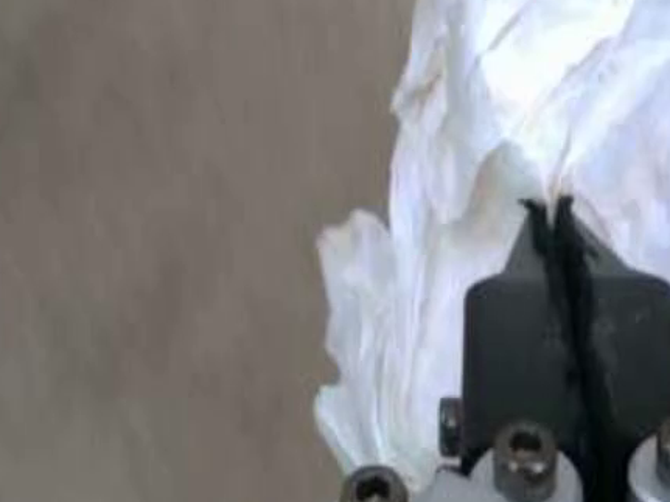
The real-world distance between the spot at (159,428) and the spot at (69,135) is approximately 11.6 centimeters.
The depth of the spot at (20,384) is 32.9 centimeters.
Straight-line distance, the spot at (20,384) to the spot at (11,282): 3.6 centimeters.
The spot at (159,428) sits 30.1 centimeters from the camera.
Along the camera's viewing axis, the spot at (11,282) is 34.5 centimeters out.
